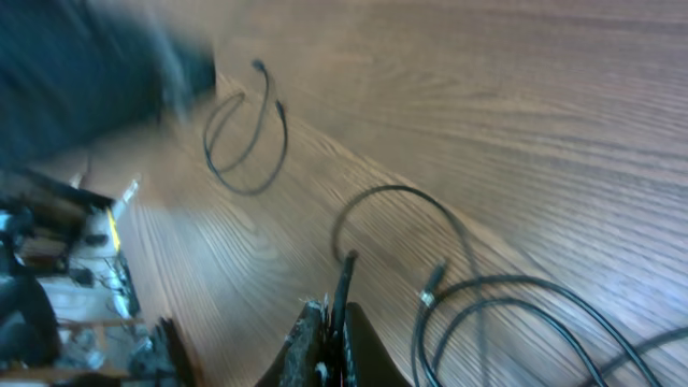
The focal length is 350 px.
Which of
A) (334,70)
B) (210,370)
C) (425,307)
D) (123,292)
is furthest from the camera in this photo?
(123,292)

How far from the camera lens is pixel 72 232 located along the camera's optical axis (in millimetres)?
3044

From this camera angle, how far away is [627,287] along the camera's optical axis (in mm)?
234

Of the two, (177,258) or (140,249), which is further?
(140,249)

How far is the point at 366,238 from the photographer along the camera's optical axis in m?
0.375

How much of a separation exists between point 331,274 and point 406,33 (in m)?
0.316

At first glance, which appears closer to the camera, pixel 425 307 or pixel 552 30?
pixel 425 307

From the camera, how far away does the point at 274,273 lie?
0.440 metres

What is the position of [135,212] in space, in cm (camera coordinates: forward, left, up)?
(76.3, 45.1, -4.5)

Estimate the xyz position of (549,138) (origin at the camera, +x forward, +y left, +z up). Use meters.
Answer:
(0.298, -0.180, 0.046)

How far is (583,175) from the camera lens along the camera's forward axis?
10.75 inches

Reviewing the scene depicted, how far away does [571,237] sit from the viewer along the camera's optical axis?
0.864 ft

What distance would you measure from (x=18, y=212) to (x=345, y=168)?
348.3 centimetres

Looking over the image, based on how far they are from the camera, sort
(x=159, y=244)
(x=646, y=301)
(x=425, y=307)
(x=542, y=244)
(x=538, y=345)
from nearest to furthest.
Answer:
(x=646, y=301), (x=538, y=345), (x=542, y=244), (x=425, y=307), (x=159, y=244)

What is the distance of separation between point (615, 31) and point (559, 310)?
0.789 ft

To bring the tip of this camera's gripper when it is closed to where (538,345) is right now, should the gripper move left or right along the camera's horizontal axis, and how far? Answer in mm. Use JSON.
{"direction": "right", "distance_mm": 144}

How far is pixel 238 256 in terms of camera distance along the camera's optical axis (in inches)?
19.50

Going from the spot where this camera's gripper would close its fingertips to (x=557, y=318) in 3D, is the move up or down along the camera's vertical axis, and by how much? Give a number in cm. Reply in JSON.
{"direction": "down", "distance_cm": 5.7}

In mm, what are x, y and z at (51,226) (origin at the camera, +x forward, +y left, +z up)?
(2924, 2454, -293)

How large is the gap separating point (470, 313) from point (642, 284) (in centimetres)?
11.6

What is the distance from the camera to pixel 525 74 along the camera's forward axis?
1.090 ft

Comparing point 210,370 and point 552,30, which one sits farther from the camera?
point 210,370

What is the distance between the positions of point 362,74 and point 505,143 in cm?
22.6

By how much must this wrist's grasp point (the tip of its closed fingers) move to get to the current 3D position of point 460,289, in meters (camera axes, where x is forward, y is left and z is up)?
(0.203, -0.103, -0.049)

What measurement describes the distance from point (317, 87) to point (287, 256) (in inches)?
9.99

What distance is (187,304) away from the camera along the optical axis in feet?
1.730

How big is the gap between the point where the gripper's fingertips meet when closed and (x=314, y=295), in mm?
308
